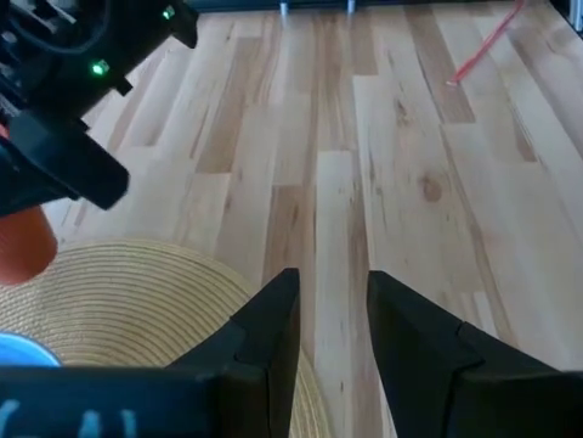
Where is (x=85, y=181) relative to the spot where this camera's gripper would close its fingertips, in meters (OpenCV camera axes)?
(-0.127, -0.041, 0.111)

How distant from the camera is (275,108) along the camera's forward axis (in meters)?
0.474

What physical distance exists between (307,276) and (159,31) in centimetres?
21.0

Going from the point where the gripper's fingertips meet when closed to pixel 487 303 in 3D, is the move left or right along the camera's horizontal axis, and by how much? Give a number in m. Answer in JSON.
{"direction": "right", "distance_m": 0.136}

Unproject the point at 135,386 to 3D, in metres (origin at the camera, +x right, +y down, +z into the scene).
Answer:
(-0.014, 0.015, 0.035)

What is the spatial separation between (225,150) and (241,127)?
4.1cm

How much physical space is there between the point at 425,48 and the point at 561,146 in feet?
0.780

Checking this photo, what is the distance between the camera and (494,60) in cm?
51.3

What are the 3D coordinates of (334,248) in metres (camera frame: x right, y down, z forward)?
(0.037, 0.026, 0.338)

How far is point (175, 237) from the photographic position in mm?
358

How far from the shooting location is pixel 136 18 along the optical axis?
25.8 centimetres

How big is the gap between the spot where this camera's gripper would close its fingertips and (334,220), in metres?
0.250

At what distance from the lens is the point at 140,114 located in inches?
19.14

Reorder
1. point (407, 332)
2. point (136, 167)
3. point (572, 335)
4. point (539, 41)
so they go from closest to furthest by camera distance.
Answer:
point (407, 332), point (572, 335), point (136, 167), point (539, 41)

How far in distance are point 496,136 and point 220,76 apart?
352mm

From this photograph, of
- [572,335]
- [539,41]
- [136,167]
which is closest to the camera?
[572,335]

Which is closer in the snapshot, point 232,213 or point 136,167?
point 232,213

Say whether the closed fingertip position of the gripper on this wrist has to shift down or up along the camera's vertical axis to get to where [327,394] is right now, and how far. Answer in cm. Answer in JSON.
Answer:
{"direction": "down", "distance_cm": 9.8}

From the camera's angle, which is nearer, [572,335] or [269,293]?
[269,293]

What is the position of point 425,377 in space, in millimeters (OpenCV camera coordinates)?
(24, 28, 69)

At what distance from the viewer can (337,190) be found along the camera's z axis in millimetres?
381

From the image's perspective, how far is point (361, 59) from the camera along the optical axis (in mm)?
535

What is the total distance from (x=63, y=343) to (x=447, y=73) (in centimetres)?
50.7

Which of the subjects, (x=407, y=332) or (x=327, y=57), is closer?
(x=407, y=332)

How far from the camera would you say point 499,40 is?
0.544 metres

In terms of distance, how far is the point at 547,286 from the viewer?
11.74 inches

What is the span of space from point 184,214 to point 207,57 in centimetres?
29.6
